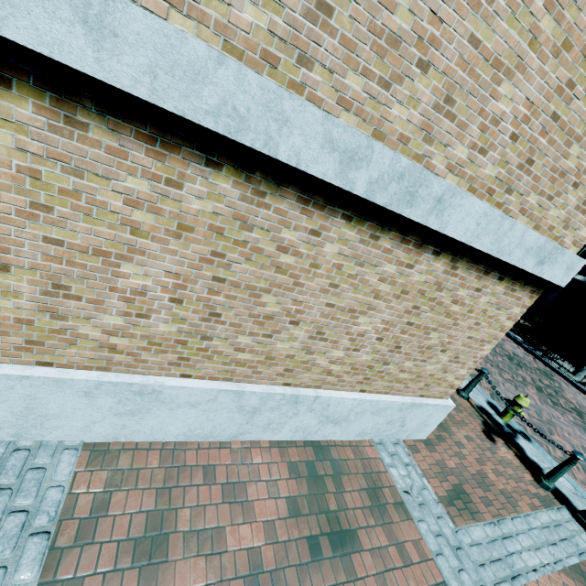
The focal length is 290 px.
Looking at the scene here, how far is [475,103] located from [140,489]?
4.46m

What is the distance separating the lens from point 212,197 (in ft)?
7.06

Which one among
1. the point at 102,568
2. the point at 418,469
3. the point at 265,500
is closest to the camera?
the point at 102,568

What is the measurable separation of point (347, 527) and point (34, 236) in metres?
4.01

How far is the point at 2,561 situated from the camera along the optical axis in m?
2.07

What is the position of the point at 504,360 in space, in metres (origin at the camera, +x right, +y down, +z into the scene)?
(7.78, 2.48, 10.80)

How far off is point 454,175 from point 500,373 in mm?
9470

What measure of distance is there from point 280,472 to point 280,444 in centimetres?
37

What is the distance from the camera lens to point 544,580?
3.68m

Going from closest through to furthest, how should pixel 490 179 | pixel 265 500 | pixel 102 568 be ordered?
pixel 102 568 → pixel 490 179 → pixel 265 500

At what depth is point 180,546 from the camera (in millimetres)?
2547

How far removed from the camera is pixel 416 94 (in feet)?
7.09

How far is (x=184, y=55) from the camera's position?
1623 mm

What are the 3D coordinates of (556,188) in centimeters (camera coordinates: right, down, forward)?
(270, -108, 301)

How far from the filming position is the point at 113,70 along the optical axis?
1576 millimetres

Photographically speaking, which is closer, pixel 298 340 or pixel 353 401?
pixel 298 340

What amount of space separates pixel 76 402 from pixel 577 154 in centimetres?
528

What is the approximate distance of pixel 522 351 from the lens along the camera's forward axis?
12.9 meters

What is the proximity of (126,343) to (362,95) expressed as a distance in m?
2.74

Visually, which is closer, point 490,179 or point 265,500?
point 490,179

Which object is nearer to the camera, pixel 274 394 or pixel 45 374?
pixel 45 374

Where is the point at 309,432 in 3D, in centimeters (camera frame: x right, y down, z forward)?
(22, 188, 395)

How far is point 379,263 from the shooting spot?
2895 mm
